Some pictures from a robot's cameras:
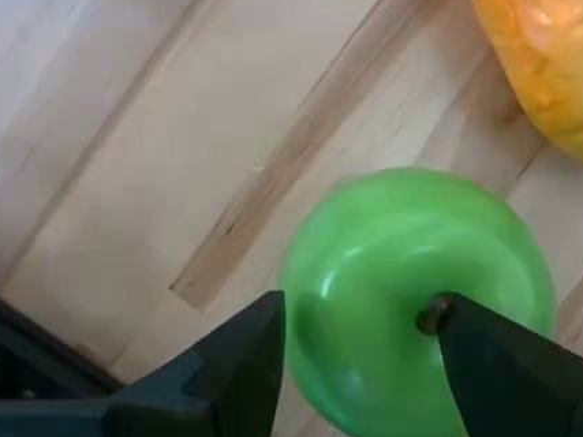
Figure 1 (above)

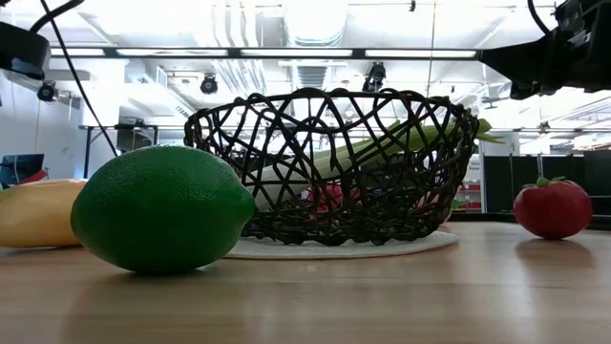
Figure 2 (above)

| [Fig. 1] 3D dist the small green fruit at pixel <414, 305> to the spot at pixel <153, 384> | 6 centimetres. |
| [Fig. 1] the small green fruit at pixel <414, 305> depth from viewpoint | 10 centimetres. |
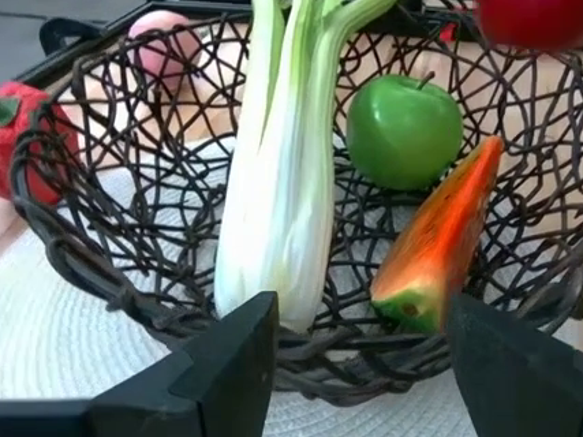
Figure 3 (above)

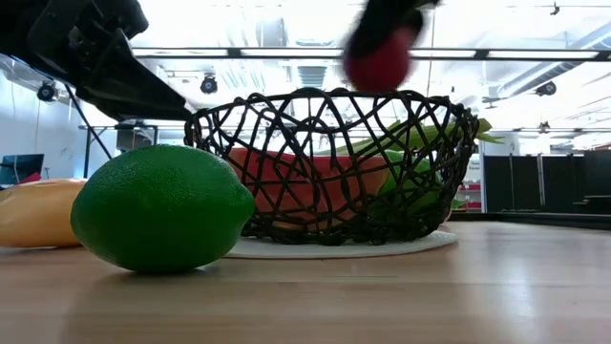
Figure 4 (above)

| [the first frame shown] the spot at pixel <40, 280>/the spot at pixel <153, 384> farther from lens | The spot at pixel <40, 280>. |
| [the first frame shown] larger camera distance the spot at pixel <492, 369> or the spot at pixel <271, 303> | The spot at pixel <271, 303>. |
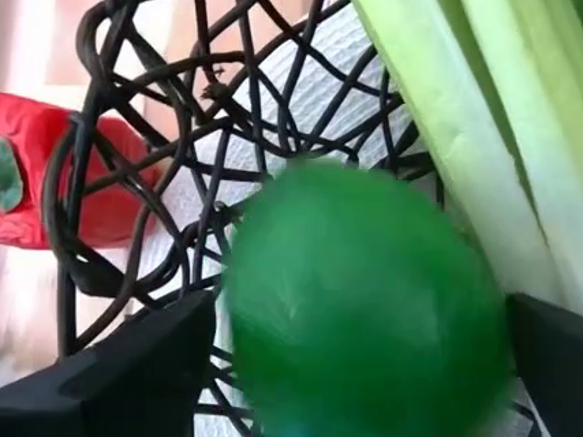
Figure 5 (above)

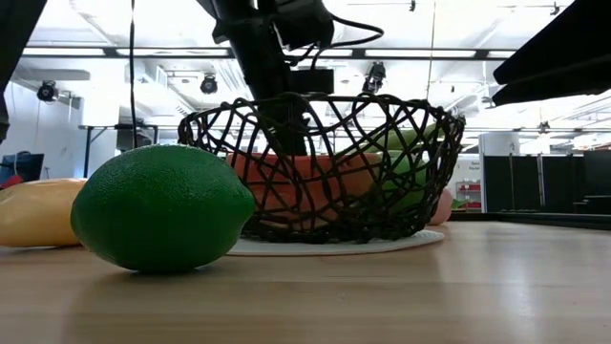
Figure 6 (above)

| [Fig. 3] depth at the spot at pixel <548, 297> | 14 centimetres. |
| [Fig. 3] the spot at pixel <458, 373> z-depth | 9 centimetres. |
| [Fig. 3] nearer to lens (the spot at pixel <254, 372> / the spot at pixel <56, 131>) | The spot at pixel <254, 372>. |
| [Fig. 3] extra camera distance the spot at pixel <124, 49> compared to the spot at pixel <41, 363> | 4 centimetres. |
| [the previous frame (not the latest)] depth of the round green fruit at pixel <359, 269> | 9 centimetres. |
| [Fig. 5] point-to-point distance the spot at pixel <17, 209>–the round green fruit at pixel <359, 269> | 16 centimetres. |
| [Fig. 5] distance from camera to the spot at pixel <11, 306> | 27 centimetres. |
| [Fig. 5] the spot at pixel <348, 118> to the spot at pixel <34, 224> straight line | 13 centimetres. |
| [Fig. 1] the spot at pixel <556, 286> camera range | 16 centimetres. |
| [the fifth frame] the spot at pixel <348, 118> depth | 18 centimetres. |
